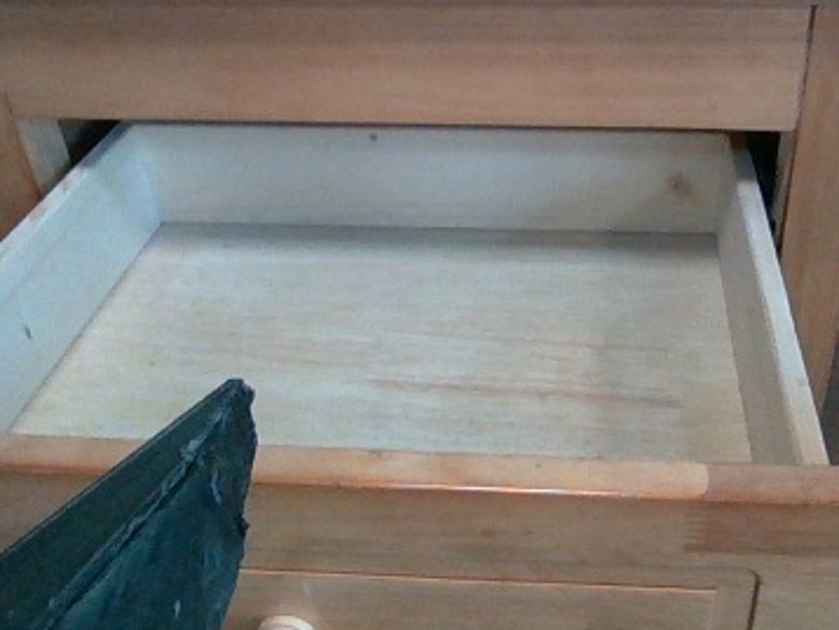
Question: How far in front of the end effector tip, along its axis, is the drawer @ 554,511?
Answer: 108 mm

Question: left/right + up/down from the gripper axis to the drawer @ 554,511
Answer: left 5 mm, down 141 mm

